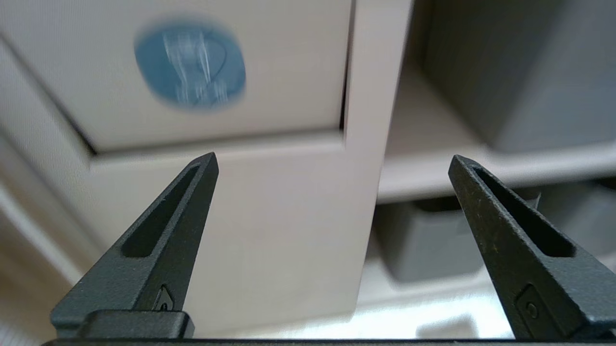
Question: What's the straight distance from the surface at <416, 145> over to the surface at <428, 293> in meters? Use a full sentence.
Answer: The distance separating the surface at <416, 145> and the surface at <428, 293> is roughly 0.433 meters.

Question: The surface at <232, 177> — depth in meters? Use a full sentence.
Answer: The range from the camera to the surface at <232, 177> is 0.394 meters.

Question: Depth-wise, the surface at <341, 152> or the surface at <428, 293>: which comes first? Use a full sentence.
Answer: Looking at the surface at <341, 152> and the surface at <428, 293>, the camera sits closer to the surface at <341, 152>.

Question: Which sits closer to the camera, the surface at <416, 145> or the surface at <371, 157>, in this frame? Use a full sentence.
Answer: Comparing how far the surface at <416, 145> and the surface at <371, 157> are from the camera, the nearer is the surface at <371, 157>.

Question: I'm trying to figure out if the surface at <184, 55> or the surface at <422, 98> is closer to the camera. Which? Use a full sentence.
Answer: Of the surface at <184, 55> and the surface at <422, 98>, the one in front from the camera's view is the surface at <184, 55>.

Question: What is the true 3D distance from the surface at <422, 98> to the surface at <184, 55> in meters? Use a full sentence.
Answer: Going straight from the surface at <422, 98> to the surface at <184, 55> covers 0.498 meters.

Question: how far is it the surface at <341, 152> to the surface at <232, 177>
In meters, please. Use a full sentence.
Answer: A straight line from the surface at <341, 152> to the surface at <232, 177> would be 0.139 meters long.

